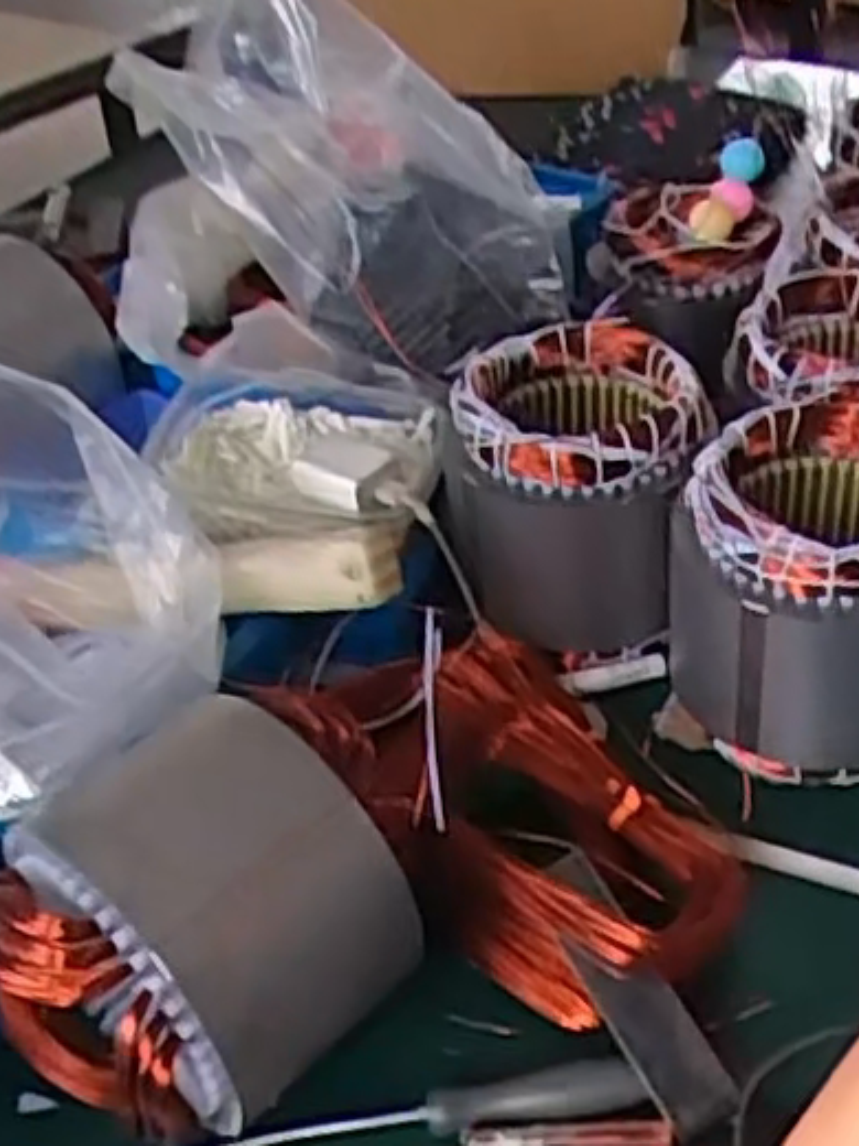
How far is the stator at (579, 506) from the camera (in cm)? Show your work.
Endpoints: (577, 319), (577, 655)
Actual size ≈ 19.8 cm
Apparent size = 655 - 319 = 336 px
Focal length ≈ 1380 px
Depth = focal length × actual size / apparent size = 1380 × 19.8 / 336 = 81.3 cm
